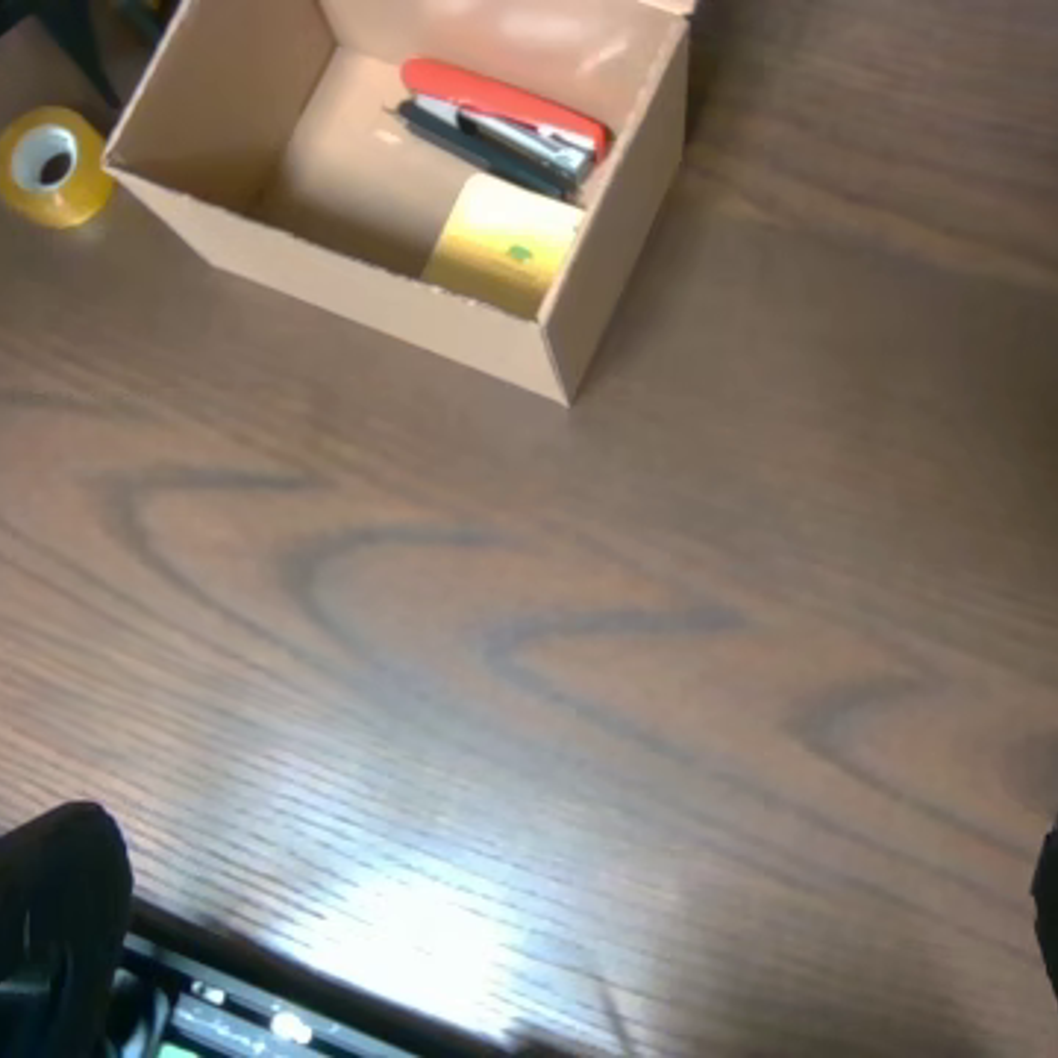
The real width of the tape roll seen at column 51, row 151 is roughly 5.8 cm.
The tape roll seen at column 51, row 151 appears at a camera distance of 46.9 cm.
